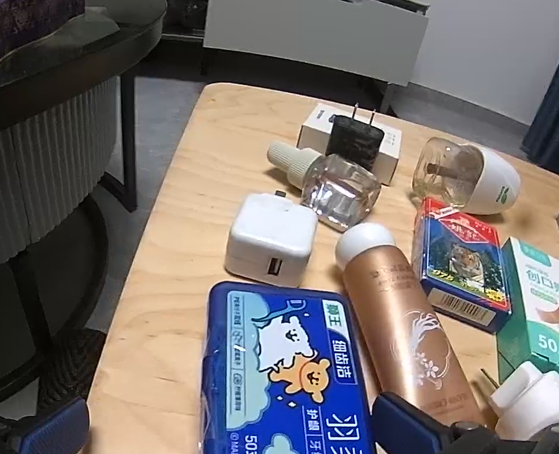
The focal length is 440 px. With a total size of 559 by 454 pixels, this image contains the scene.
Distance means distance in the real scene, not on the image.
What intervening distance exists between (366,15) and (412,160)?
90.2 centimetres

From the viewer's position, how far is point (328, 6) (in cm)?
107.9

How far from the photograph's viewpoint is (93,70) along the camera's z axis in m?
0.320

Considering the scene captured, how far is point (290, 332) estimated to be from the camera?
0.486ft

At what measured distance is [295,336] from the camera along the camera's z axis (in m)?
0.147

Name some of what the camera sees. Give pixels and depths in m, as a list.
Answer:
- green bandage box (558, 321): 0.201 m
- wooden table (163, 262): 0.219 m
- blue tiger card box (460, 262): 0.240 m
- white charger (272, 242): 0.202 m
- blue floss-pick box (287, 386): 0.131 m
- gold bottle (404, 327): 0.182 m

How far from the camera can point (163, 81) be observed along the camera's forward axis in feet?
4.401

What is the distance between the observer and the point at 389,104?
1.448 m

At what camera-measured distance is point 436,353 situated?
0.573ft

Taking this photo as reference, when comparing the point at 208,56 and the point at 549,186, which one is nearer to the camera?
the point at 549,186

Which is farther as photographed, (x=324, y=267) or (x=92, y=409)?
(x=324, y=267)

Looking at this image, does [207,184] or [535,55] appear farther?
[535,55]

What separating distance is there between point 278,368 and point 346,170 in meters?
0.163

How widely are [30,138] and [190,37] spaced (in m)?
1.018

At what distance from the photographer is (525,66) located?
5.073ft

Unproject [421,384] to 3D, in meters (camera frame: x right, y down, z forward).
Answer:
(0.059, 0.061, 0.164)

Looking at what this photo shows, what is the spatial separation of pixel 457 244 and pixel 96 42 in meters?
0.313

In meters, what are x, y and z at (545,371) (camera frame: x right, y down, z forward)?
(0.133, 0.064, 0.179)
